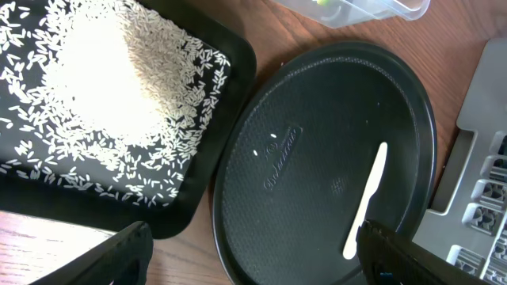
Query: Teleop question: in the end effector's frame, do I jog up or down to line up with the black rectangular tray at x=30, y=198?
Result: down
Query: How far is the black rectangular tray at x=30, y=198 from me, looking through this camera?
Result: 0.198 m
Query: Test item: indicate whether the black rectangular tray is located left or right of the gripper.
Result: left
